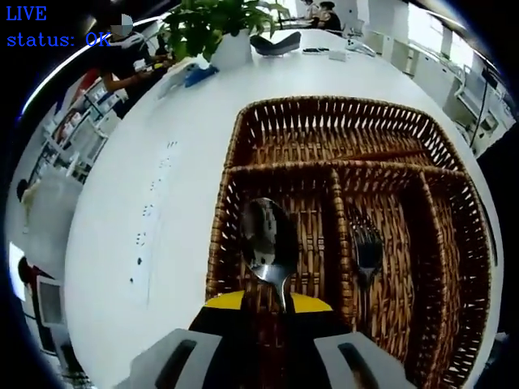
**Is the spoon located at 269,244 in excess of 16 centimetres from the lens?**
no

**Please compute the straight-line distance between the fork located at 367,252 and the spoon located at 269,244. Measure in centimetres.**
roughly 7 centimetres

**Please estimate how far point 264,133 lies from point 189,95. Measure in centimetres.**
roughly 34 centimetres

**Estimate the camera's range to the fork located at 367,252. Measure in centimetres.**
roughly 11 centimetres

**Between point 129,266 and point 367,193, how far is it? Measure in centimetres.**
roughly 31 centimetres

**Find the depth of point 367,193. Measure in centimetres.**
roughly 14 centimetres

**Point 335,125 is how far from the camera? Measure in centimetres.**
roughly 18 centimetres

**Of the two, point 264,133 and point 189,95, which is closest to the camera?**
point 264,133

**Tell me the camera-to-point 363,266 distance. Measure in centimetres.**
roughly 11 centimetres

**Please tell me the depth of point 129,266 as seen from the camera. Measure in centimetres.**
roughly 17 centimetres

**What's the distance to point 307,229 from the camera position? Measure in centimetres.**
roughly 14 centimetres

